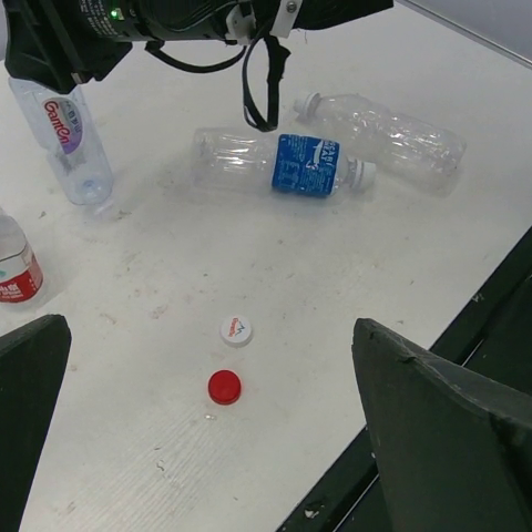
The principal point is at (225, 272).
To reach the pale-blue label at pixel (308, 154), what x, y, z offset in centimeters should be added to the fingertip position? Axes are the camera's: x right, y up, z backward. 9.9, 15.0, -39.3
